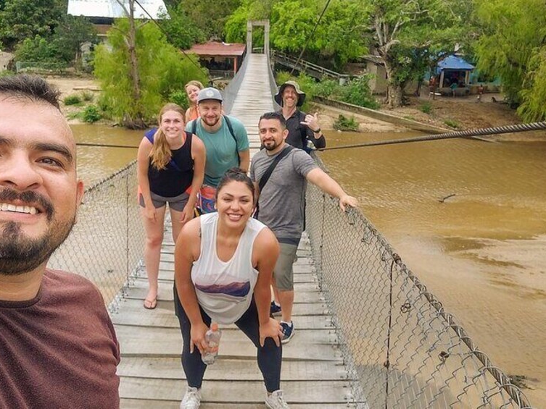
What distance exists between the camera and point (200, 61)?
21521 millimetres

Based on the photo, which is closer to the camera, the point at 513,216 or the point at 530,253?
the point at 530,253

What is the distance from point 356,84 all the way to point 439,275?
12130mm

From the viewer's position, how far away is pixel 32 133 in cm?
73

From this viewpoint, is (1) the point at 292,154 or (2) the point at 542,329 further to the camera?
(2) the point at 542,329

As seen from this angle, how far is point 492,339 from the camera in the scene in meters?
4.90

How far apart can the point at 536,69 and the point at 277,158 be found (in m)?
13.6

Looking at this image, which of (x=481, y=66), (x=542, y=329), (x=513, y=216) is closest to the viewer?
(x=542, y=329)

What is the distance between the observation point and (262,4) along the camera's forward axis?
2003 cm

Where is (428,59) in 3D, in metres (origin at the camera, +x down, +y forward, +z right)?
(-4.76, 16.45, 5.09)

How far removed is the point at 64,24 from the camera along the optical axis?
21026 millimetres

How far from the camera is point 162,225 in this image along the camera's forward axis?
98.9 inches

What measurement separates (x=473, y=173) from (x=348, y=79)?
312 inches

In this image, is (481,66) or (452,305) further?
(481,66)

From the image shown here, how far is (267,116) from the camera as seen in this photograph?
217 centimetres

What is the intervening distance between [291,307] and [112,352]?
1.49 metres

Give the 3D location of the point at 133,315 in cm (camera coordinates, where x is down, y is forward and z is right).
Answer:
(57, 255, -71)

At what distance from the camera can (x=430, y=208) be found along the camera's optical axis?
944 centimetres

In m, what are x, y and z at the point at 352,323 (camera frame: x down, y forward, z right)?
(1.09, 4.57, 0.73)

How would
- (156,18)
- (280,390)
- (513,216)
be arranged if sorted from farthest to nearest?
(156,18) > (513,216) > (280,390)

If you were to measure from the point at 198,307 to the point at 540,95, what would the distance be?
13.5 meters

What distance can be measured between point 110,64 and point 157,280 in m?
13.7

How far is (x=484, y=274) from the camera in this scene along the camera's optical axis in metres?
6.52
